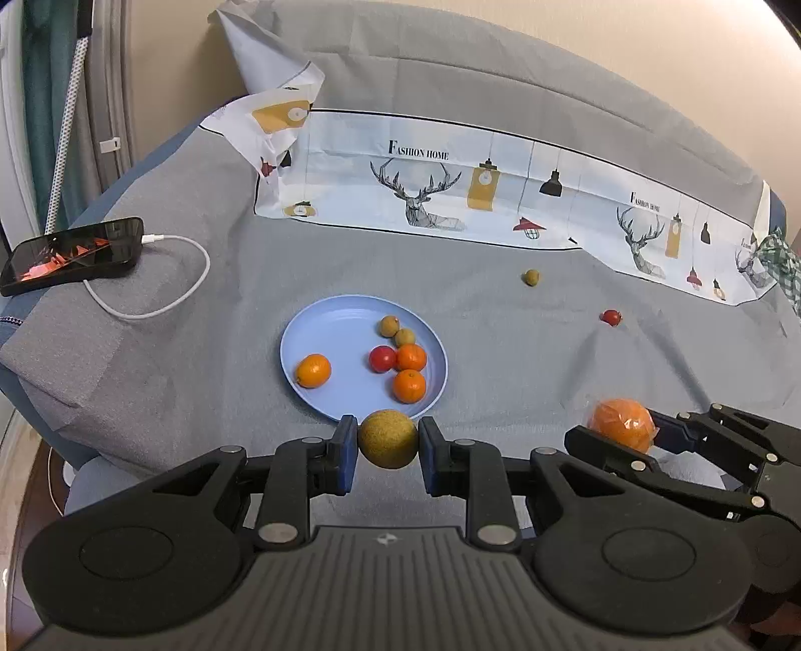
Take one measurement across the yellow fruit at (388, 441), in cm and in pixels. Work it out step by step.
Physical size ~ 2.2 cm
Edge pixels: (388, 409), (388, 468)
Apparent size = 468 - 409 = 59 px
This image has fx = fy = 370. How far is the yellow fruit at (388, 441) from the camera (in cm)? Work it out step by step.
Distance from the camera = focal length * physical size / apparent size = 370 * 2.2 / 59 = 13.8 cm
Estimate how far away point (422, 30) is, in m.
0.54
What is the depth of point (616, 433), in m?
0.15
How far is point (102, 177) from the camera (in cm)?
62.8
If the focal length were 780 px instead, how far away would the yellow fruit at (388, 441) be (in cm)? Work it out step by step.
Distance from the camera = focal length * physical size / apparent size = 780 * 2.2 / 59 = 29.1 cm
